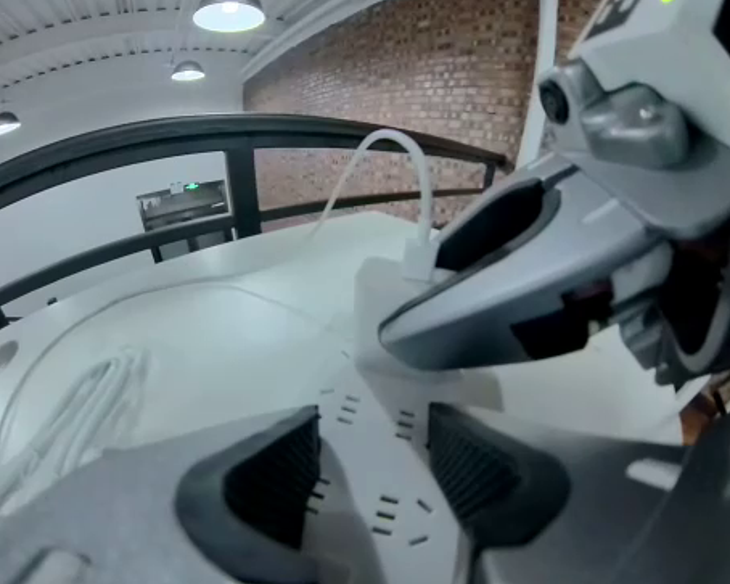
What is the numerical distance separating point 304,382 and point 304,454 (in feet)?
0.26

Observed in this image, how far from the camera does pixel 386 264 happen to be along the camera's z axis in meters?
0.11

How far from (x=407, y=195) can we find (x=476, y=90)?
1.18 metres

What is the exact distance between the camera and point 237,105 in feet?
11.84

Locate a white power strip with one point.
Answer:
(377, 501)

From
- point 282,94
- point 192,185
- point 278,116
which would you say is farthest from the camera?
point 192,185

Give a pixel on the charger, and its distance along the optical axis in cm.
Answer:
(389,290), 10.2 cm

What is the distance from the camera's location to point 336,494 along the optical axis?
0.08 meters

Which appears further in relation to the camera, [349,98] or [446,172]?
[349,98]

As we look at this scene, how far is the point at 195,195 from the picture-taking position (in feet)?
12.43

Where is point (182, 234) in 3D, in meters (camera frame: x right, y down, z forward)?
(-0.411, -0.129, 0.458)

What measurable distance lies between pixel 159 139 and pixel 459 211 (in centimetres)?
181.7

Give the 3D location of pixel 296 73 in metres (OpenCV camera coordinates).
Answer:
(-0.892, -2.865, 2.428)

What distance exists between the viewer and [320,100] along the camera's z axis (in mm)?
2321

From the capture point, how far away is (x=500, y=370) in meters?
0.17

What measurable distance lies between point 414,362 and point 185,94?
214.68 inches

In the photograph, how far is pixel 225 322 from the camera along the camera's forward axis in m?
0.20

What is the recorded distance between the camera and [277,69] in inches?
106.04

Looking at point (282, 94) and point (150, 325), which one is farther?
point (282, 94)
